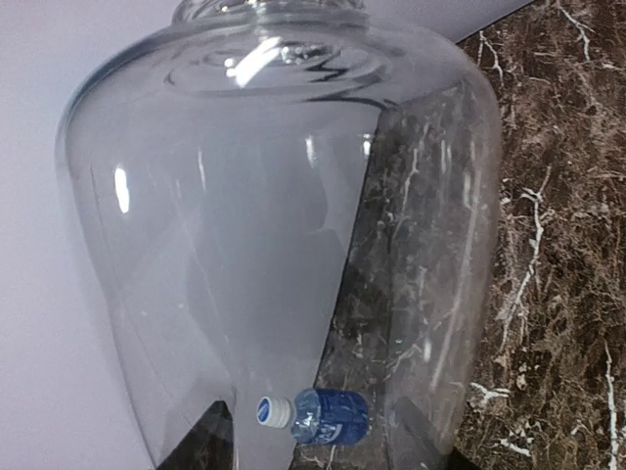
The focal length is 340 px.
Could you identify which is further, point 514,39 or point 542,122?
point 514,39

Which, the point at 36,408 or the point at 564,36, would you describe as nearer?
the point at 564,36

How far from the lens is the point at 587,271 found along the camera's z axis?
0.836 feet

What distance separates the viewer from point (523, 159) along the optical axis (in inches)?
14.55

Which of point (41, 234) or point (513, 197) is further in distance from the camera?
point (41, 234)

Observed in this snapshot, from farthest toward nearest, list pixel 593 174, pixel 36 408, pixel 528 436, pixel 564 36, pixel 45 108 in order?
pixel 45 108 > pixel 36 408 > pixel 564 36 > pixel 593 174 > pixel 528 436

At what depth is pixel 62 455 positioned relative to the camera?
0.37 meters

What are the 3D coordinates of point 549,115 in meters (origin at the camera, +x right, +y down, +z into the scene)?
(0.324, -0.160, 0.345)

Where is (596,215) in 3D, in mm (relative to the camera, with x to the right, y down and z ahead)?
(307, -20, 261)

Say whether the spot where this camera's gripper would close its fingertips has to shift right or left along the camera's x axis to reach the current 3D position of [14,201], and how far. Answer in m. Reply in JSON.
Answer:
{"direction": "left", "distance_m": 0.468}

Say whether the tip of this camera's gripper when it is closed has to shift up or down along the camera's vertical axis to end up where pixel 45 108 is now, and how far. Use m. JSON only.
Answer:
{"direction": "up", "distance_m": 0.271}

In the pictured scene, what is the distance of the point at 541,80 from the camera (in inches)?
14.41

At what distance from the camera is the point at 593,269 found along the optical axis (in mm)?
249

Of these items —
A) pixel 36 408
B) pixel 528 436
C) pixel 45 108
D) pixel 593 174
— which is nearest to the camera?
pixel 528 436

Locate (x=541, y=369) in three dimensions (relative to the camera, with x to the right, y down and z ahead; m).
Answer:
(0.239, 0.136, 0.263)

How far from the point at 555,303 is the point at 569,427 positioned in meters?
0.13

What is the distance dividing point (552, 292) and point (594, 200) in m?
0.11

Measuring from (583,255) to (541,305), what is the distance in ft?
0.23

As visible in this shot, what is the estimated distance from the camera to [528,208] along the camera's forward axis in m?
0.34

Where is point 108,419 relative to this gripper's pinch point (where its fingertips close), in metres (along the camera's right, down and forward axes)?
(-0.322, 0.244, 0.329)

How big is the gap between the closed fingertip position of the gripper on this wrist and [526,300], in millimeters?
325

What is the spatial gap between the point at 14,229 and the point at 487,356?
685 millimetres

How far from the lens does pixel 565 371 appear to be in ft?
0.78

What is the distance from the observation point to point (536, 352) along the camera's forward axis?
27.6 cm

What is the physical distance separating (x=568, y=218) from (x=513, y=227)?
76 millimetres

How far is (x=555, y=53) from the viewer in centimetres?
34.9

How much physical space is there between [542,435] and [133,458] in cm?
58.3
